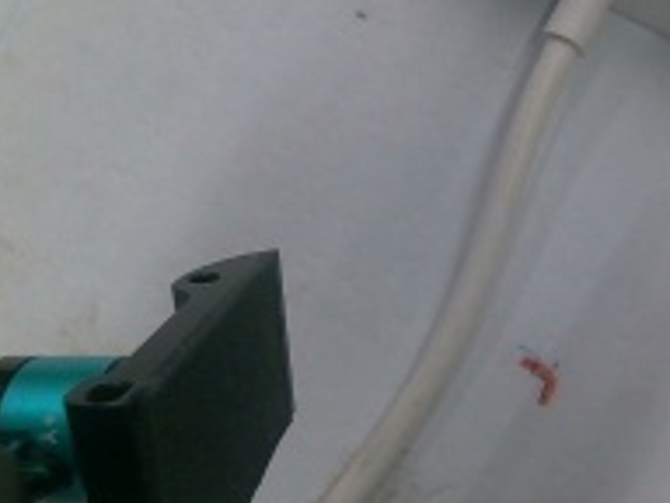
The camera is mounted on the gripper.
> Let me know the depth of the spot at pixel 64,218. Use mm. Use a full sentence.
Measured from the camera, the spot at pixel 64,218 is 196 millimeters away.
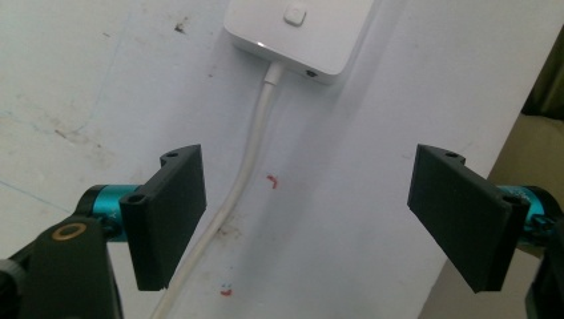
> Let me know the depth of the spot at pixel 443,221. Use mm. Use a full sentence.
Measured from the camera, the spot at pixel 443,221 is 92 millimeters away.
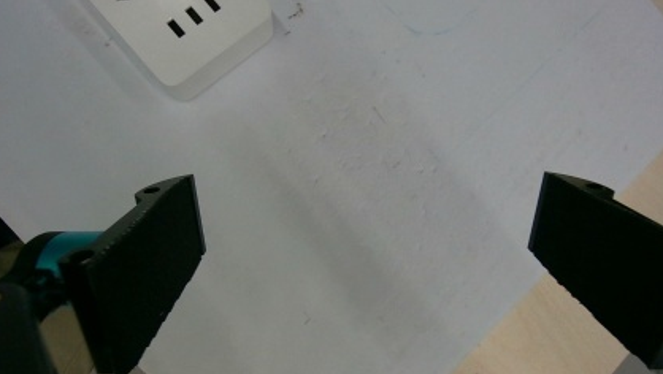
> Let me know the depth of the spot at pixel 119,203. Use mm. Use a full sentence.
Measured from the camera, the spot at pixel 119,203 is 228 millimeters away.
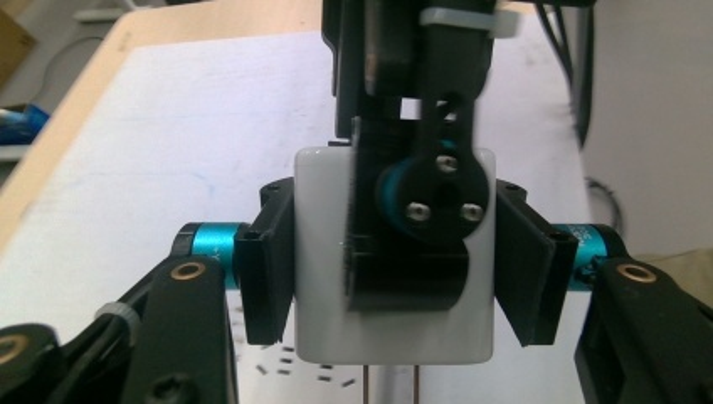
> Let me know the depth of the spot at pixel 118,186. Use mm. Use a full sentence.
Measured from the camera, the spot at pixel 118,186 is 354 millimeters away.
